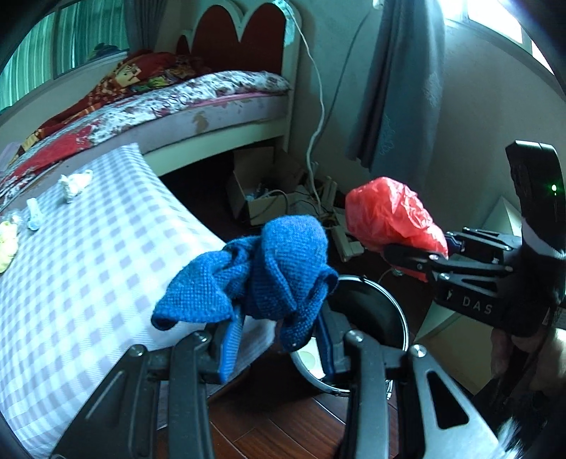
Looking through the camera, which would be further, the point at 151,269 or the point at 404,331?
the point at 404,331

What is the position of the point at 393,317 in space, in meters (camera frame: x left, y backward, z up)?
(-0.240, -0.379, -0.158)

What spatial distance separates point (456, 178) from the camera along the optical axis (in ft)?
1.69

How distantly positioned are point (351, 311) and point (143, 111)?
789 mm

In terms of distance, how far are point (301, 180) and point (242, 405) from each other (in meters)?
0.98

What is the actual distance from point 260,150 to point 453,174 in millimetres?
801

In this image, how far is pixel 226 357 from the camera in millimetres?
71

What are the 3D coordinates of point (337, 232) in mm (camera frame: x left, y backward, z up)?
(-223, -774, 30)

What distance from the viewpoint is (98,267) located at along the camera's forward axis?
169 millimetres

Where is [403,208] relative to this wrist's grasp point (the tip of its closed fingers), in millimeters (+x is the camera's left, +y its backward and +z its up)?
(-90, -3, 57)

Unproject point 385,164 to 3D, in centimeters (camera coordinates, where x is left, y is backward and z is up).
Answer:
(-31.7, -54.4, 22.1)

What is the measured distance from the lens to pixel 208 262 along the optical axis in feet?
0.27

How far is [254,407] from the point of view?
16.39 inches

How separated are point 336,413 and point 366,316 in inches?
10.87

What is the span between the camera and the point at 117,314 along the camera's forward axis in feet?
0.46

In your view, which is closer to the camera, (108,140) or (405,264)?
(405,264)

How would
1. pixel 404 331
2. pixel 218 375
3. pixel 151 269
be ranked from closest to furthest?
pixel 218 375 → pixel 151 269 → pixel 404 331

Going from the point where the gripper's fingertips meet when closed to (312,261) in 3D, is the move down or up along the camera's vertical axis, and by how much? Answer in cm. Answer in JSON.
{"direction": "up", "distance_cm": 2.7}

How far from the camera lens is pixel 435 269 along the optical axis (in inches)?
4.61

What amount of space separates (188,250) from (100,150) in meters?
0.53

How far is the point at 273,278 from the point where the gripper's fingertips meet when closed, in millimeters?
55

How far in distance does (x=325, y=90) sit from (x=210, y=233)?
0.82m

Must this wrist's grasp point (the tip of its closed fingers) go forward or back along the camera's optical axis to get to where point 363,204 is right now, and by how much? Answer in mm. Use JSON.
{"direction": "forward", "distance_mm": 24}

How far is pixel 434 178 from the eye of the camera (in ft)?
1.90

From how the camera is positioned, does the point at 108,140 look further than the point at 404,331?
Yes

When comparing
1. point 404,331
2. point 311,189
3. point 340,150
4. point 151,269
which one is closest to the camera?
point 151,269

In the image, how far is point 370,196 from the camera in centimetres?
14.8
